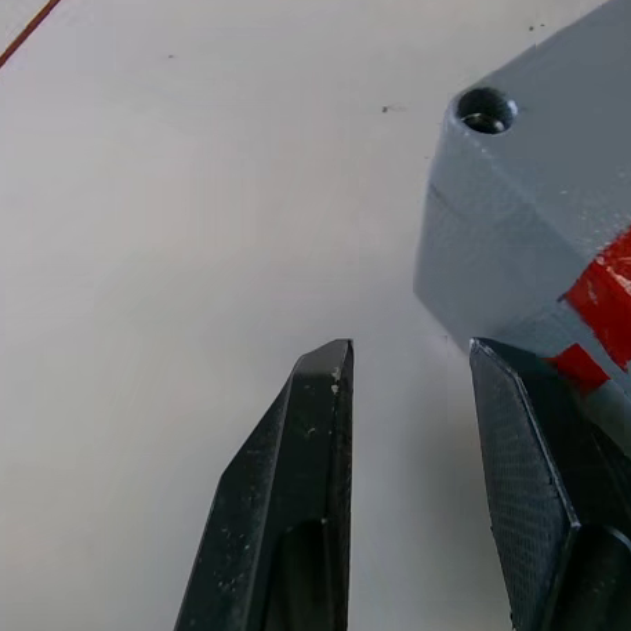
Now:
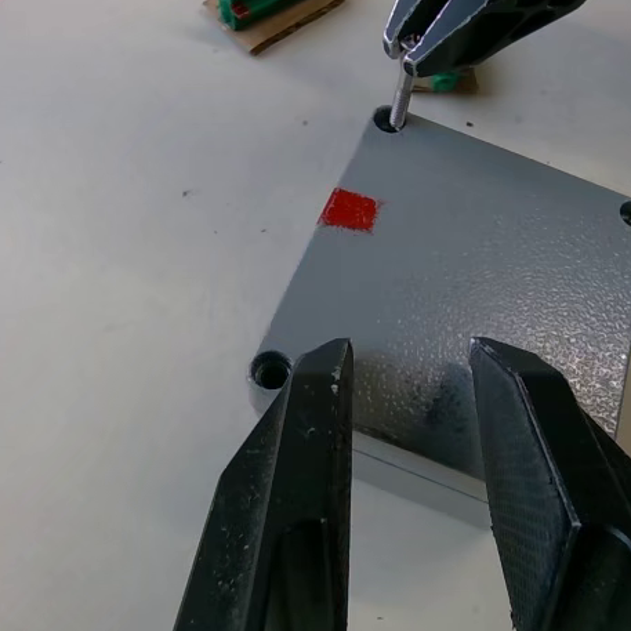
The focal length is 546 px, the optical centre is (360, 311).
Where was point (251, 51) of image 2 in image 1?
out of view
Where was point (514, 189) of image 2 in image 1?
out of view
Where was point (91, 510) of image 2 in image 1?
hidden
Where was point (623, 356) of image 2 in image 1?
out of view
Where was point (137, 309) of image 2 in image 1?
[319, 236]
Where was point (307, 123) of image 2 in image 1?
[518, 17]
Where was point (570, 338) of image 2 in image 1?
out of view
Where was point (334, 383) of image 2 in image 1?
on the gripper
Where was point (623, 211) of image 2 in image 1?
out of view
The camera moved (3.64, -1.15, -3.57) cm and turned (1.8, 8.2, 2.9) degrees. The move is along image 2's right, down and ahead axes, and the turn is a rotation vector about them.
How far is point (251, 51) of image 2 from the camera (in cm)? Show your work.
In image 1: out of view, so can't triangulate
Estimated depth ≈ 19.7 cm
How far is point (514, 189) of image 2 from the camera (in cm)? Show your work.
In image 1: out of view, so can't triangulate
Estimated depth ≈ 12.5 cm
